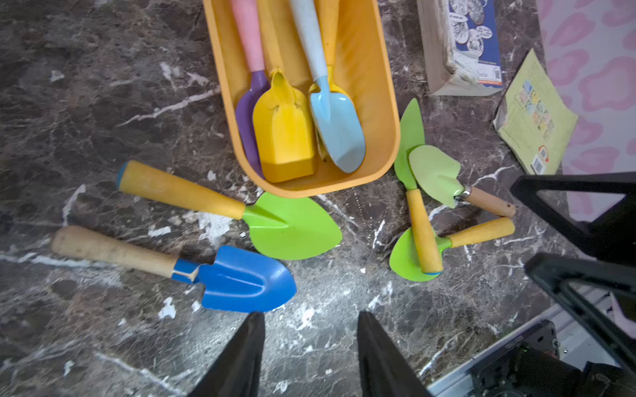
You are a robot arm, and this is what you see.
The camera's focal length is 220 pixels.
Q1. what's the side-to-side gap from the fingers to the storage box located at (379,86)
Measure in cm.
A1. 7.0 cm to the right

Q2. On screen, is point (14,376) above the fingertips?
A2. no

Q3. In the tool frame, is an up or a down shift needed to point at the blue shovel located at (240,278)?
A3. down

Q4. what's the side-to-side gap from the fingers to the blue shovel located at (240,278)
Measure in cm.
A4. 7.2 cm to the left

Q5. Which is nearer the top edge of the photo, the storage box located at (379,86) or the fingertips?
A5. the storage box located at (379,86)

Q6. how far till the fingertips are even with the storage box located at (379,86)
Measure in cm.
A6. 19.3 cm

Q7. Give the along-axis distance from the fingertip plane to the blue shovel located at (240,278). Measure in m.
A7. 0.106 m

